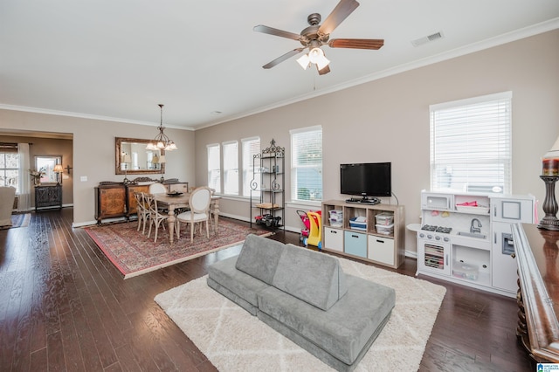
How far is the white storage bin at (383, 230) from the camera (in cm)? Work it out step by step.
Opposite edges: (375, 228), (393, 228)
Actual size ≈ 26.1 cm
Size in pixels = 393 - 375 = 18 px
Focal length ≈ 240 px
Depth = focal length * actual size / size in pixels = 240 * 26.1 / 18 = 348.0 cm
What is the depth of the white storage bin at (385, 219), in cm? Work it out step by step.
Opposite edges: (375, 219), (393, 219)
Actual size ≈ 26.5 cm
Size in pixels = 393 - 375 = 18 px
Depth = focal length * actual size / size in pixels = 240 * 26.5 / 18 = 353.3 cm
